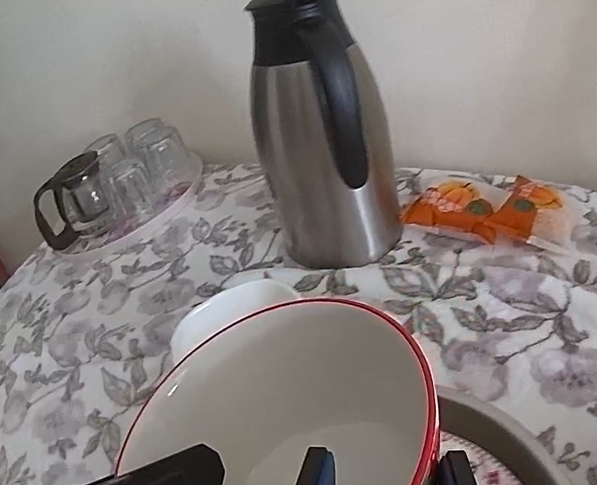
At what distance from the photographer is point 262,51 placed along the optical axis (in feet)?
1.256

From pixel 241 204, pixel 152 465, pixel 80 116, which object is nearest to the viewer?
pixel 152 465

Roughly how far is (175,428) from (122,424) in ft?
0.867

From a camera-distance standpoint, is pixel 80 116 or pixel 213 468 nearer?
pixel 213 468

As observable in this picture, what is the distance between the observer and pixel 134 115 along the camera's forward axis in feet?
2.640

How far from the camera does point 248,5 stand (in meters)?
0.367

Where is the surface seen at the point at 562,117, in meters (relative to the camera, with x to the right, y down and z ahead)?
(0.307, -0.166, 0.493)

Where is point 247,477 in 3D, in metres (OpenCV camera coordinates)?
(-0.023, 0.091, 0.170)

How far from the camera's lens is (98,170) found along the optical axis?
66.1 centimetres

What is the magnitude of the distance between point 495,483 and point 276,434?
13.8cm

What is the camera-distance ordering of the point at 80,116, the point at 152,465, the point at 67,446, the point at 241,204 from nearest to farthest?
the point at 152,465, the point at 67,446, the point at 241,204, the point at 80,116

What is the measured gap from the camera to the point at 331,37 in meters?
0.323

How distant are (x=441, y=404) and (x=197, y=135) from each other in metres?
0.634

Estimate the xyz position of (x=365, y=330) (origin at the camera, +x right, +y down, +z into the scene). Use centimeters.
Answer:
(2.2, 2.9, 15.3)

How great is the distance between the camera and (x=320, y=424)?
0.555 ft

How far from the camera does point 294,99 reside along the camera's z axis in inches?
15.22

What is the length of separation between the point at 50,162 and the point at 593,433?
3.744 feet

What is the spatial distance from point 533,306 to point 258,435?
0.947 feet

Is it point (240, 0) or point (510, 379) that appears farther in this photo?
point (240, 0)

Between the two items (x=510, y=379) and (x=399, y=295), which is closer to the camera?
(x=510, y=379)

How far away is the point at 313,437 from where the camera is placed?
168 mm

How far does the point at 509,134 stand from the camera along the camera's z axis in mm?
541

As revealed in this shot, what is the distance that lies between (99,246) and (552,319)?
0.580 meters
